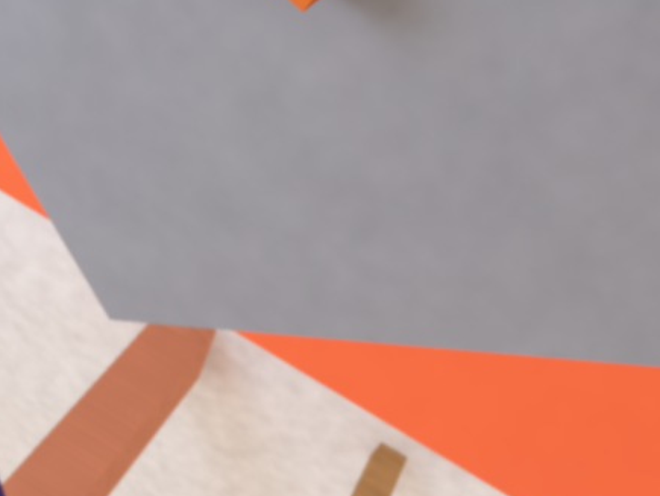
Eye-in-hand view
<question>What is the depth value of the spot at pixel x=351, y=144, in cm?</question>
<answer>40.4cm</answer>
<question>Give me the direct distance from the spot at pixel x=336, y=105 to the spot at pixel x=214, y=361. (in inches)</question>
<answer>66.6in</answer>
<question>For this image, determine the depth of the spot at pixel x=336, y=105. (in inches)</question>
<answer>15.4in</answer>
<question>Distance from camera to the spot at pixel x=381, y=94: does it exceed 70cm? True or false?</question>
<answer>false</answer>
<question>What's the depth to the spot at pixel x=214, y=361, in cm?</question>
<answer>200.6cm</answer>
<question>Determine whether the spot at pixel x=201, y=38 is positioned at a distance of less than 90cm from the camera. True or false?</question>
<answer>true</answer>
